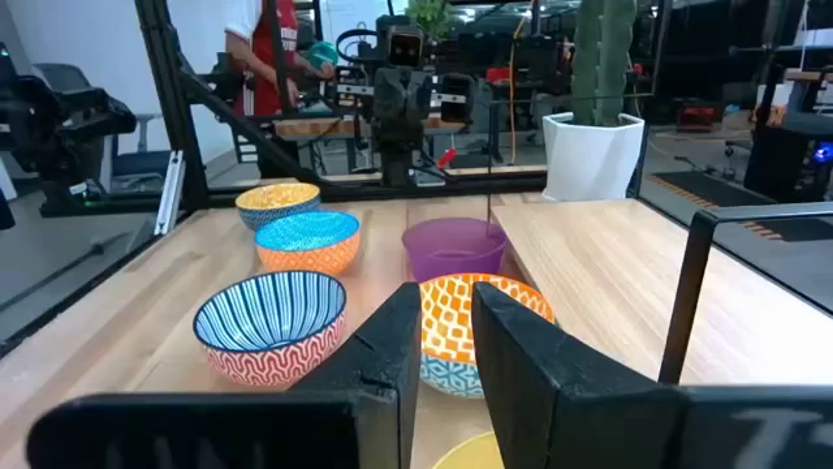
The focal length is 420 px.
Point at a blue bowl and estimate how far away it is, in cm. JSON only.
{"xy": [270, 323], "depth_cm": 38.0}
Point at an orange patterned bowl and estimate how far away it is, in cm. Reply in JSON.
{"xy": [449, 373], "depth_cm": 27.6}
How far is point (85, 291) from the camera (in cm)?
49.4
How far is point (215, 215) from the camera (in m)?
0.731
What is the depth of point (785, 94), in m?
3.499
